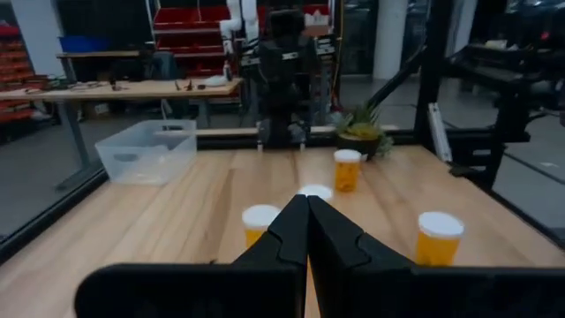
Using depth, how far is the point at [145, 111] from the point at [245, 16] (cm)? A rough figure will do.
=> 208
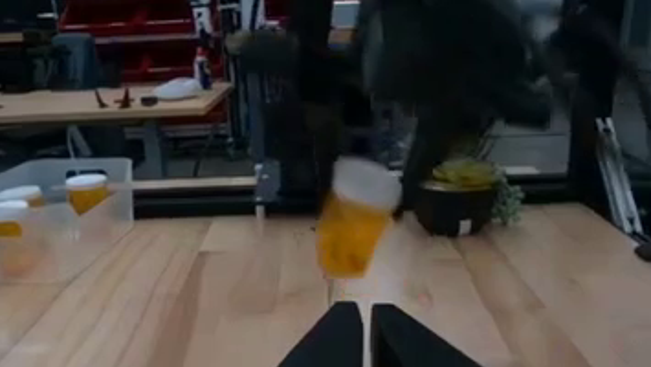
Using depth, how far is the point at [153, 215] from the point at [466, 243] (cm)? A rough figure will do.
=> 39
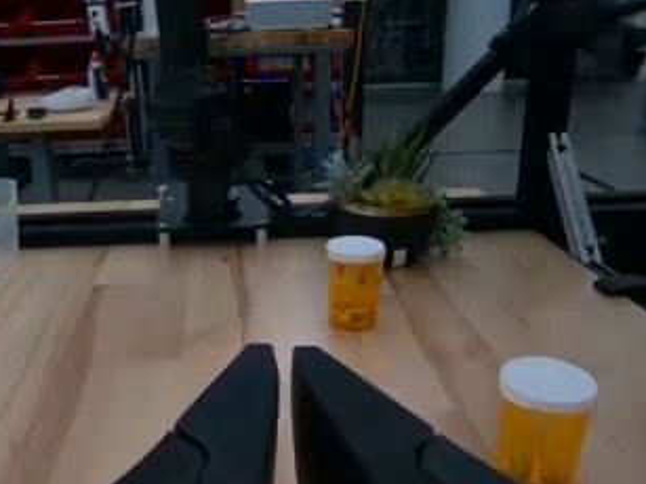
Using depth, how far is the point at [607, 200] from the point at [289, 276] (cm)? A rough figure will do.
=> 39
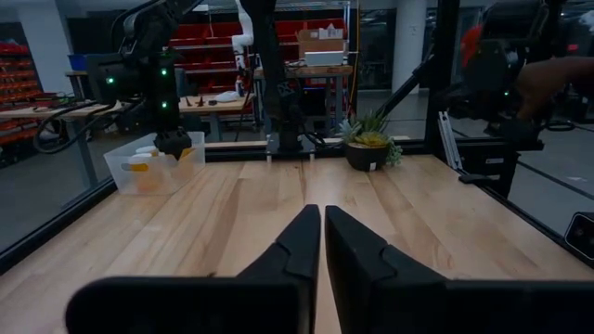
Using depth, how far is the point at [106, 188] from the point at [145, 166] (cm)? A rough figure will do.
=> 11
